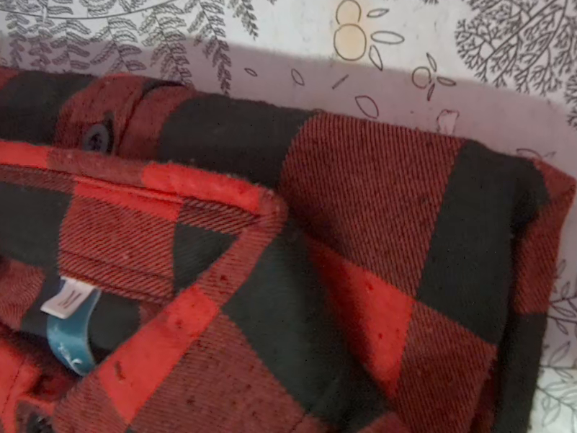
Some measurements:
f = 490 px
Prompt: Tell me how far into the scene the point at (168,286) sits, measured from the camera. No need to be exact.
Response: 5 in

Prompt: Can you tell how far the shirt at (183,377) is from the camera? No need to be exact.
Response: 5 in

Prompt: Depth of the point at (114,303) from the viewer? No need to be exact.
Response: 6 in

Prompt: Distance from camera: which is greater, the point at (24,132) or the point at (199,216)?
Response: the point at (24,132)

